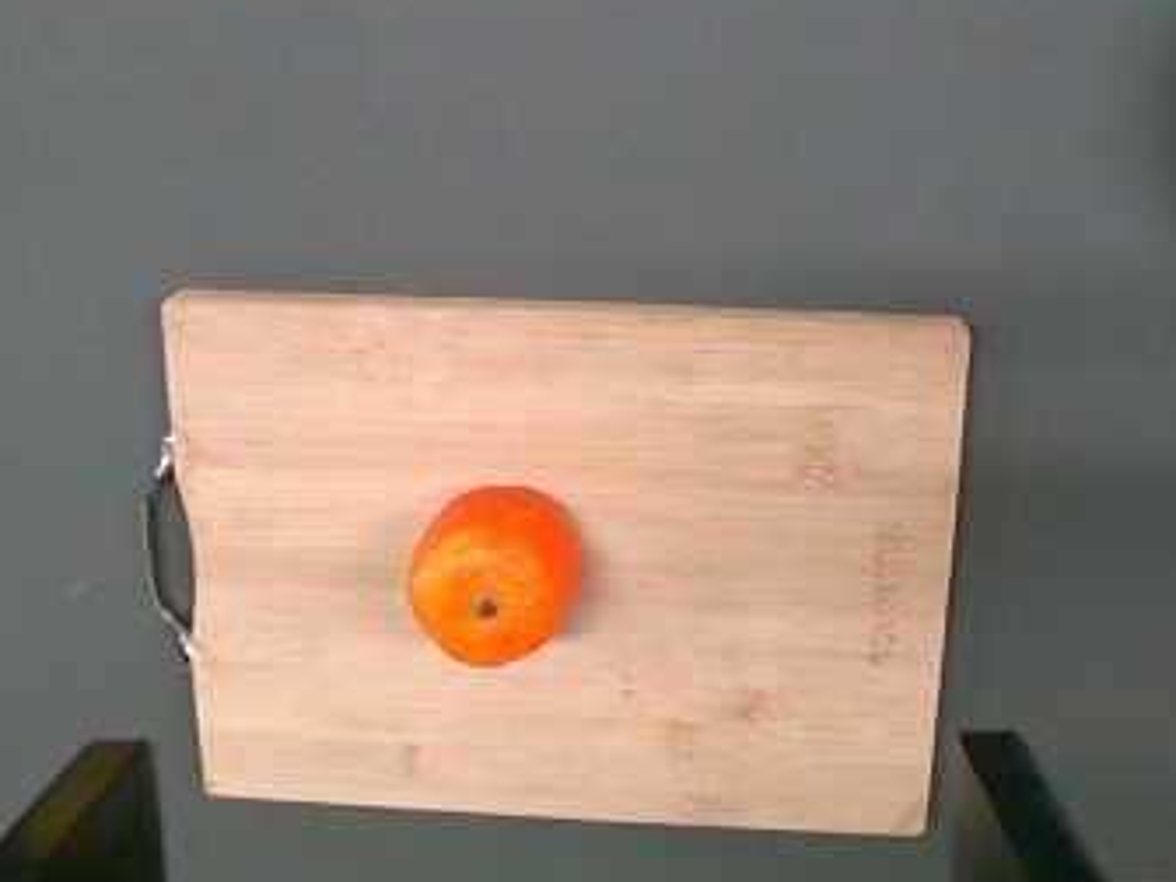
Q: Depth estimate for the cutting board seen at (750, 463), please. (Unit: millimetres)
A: around 565 millimetres
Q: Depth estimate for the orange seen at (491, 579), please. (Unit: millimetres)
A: around 527 millimetres
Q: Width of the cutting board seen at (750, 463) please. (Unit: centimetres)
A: around 32.7 centimetres
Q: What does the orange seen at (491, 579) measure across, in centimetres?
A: around 7.2 centimetres
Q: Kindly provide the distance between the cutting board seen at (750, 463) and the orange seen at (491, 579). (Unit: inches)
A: around 4.6 inches
